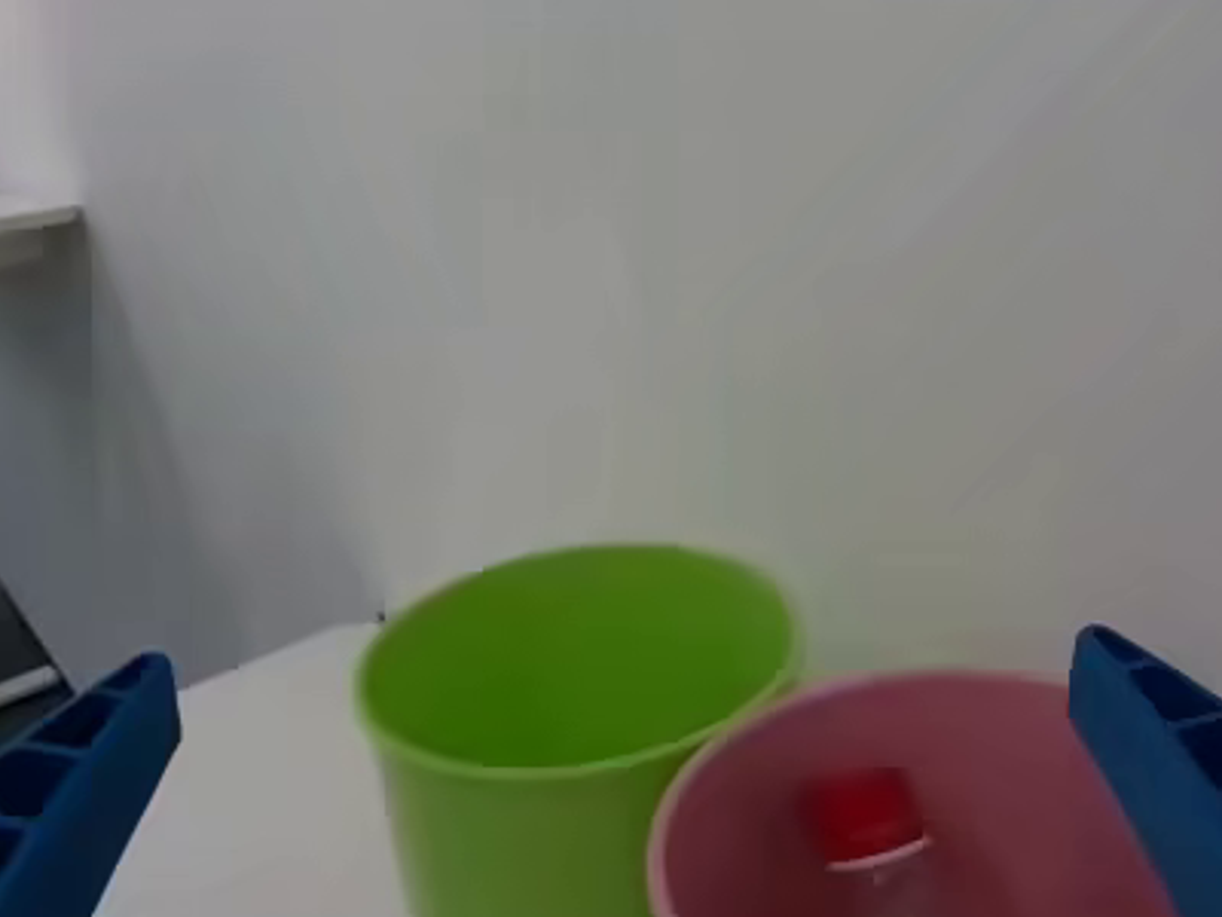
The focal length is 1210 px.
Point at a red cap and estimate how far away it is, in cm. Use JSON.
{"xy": [872, 811], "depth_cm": 37.2}
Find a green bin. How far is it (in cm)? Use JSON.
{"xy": [575, 716], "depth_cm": 50.9}
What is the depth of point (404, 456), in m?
0.873
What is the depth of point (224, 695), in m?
0.872
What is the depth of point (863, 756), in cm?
38.0
